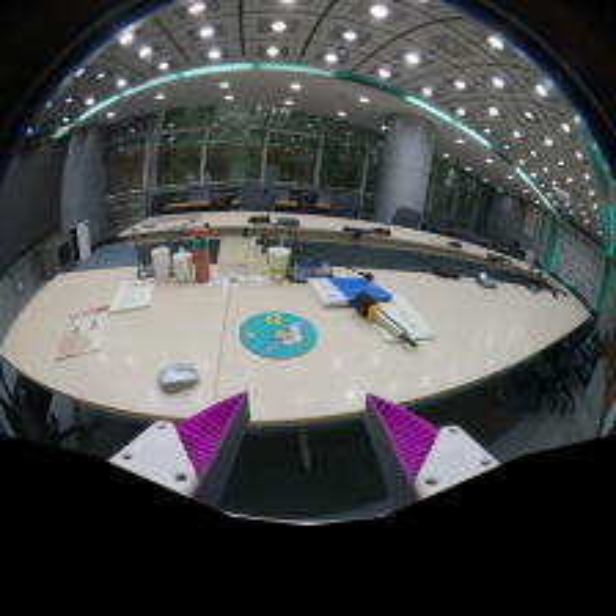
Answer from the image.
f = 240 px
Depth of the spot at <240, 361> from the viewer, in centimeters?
around 56.6 centimeters
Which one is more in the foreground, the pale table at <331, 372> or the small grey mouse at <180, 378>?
the small grey mouse
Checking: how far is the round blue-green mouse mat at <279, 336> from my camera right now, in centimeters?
around 66.9 centimeters
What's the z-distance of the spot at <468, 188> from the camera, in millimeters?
around 6195 millimeters
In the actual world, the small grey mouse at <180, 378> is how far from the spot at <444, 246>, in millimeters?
around 2855 millimeters
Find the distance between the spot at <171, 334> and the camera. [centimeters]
around 61.3 centimeters
